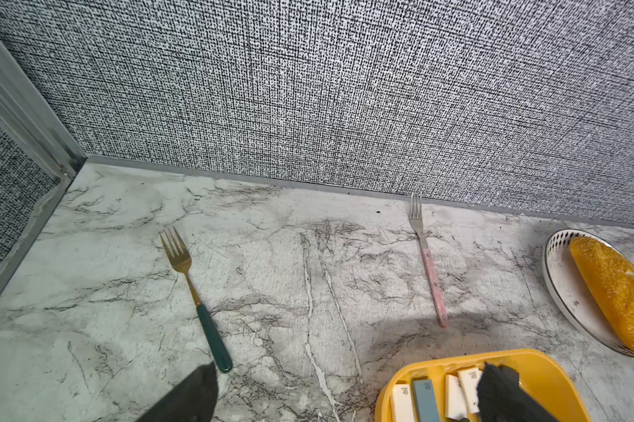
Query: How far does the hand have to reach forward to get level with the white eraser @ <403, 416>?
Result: About 116 millimetres
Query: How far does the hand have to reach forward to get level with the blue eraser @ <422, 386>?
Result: About 138 millimetres
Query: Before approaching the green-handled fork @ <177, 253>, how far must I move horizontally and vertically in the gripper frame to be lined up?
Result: Left: 216 millimetres; down: 103 millimetres
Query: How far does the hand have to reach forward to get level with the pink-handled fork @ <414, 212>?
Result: About 367 millimetres
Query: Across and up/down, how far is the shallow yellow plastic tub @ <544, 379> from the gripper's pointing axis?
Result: Right: 248 millimetres; down: 218 millimetres
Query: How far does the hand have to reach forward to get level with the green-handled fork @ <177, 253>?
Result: About 237 millimetres
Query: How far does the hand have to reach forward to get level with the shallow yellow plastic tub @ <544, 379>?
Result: About 149 millimetres
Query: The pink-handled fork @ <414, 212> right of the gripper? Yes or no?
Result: Yes
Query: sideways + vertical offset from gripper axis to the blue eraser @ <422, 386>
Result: Right: 95 millimetres; down: 212 millimetres
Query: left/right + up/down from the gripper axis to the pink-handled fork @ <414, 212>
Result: Right: 128 millimetres; down: 105 millimetres
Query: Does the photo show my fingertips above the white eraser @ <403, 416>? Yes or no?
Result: Yes
